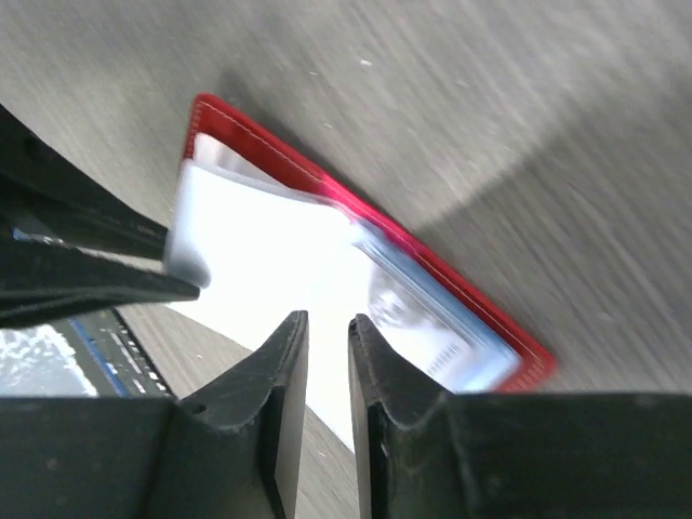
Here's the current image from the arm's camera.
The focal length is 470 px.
Of pixel x=178, y=278 and pixel x=533, y=329, the camera is closer to pixel x=533, y=329.
By my estimate, pixel x=107, y=142 is 24.4 centimetres from the camera.
Looking through the camera, pixel x=302, y=66 is about 16.1 centimetres away.
